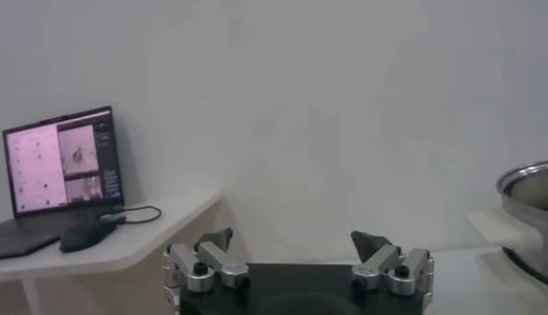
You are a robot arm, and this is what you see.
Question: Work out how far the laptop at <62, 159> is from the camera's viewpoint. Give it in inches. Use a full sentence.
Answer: From the viewpoint of this photo, the laptop at <62, 159> is 31.5 in away.

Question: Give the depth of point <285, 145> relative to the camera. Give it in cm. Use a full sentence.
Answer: The z-distance from the camera to point <285, 145> is 70.0 cm.

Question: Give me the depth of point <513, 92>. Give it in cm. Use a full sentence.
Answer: Seen from the camera, point <513, 92> lies at a depth of 57.8 cm.

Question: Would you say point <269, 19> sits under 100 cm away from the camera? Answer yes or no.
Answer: yes

